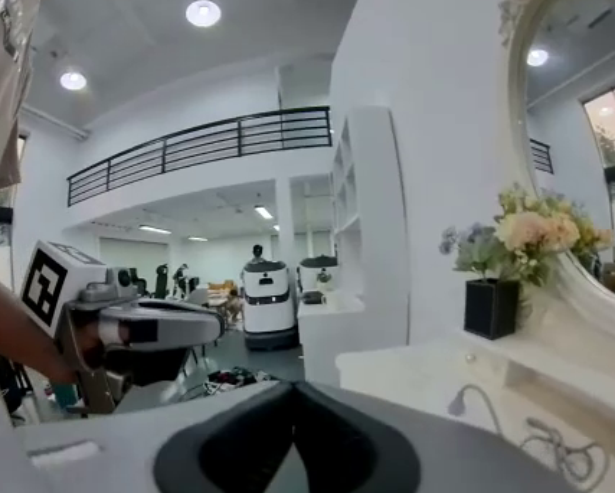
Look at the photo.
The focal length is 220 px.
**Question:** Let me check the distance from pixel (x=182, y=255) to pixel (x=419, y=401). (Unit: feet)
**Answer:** 20.8 ft

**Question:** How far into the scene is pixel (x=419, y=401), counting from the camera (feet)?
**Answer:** 1.1 ft

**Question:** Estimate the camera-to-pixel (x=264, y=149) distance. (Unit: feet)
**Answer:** 11.8 ft

